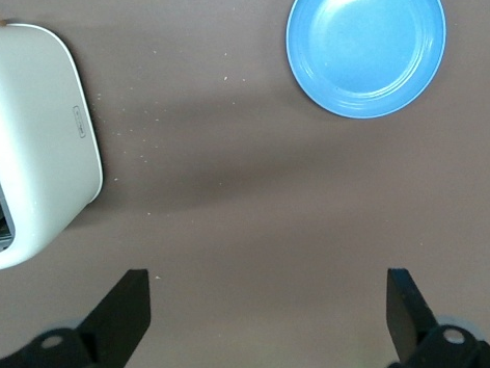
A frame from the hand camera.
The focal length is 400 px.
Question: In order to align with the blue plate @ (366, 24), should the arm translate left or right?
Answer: Right

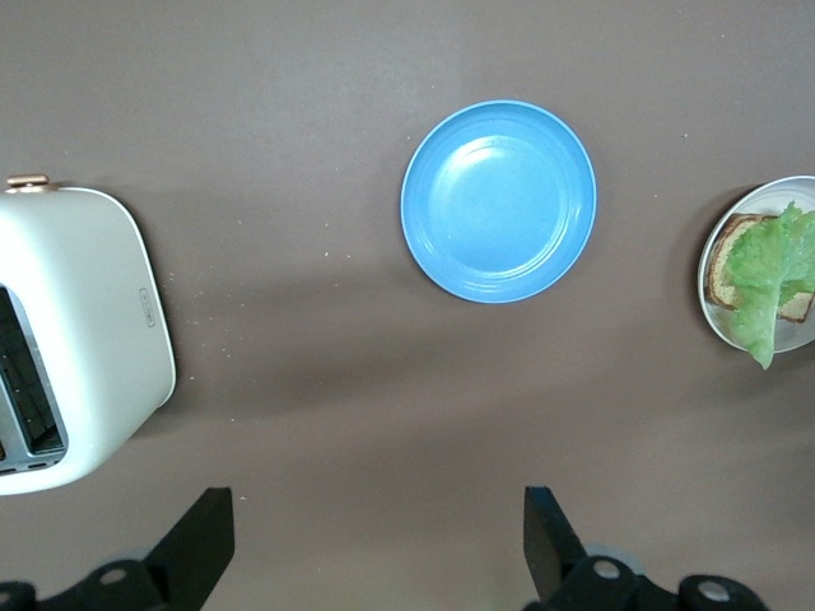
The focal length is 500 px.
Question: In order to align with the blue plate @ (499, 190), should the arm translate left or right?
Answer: Right

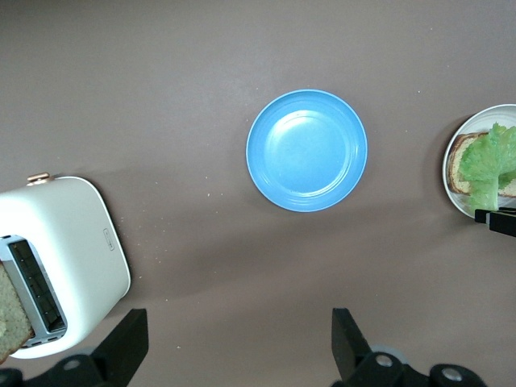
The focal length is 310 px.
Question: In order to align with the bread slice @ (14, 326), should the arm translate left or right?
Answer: Left

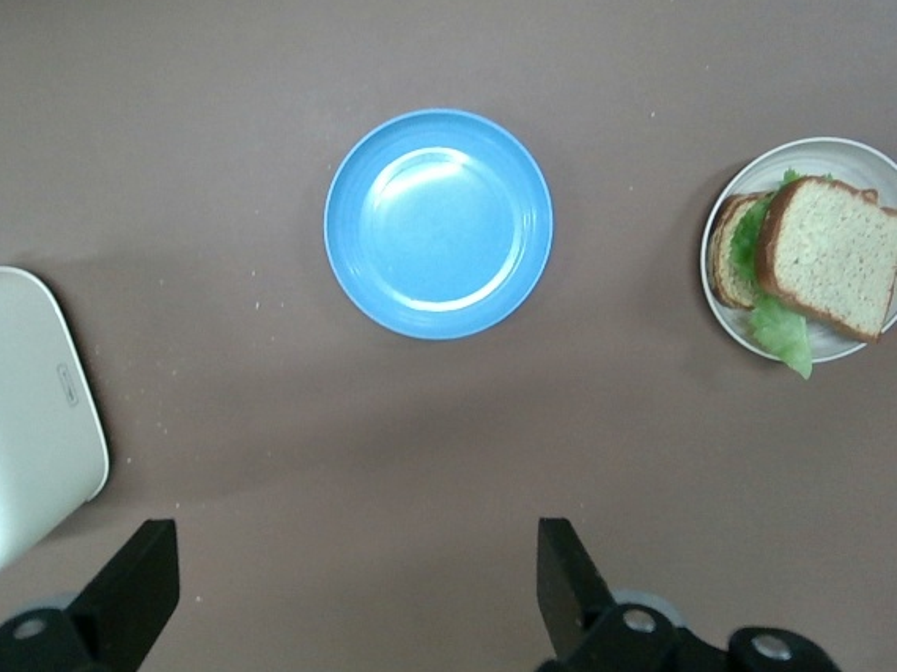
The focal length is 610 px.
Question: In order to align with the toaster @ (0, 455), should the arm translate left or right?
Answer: Left

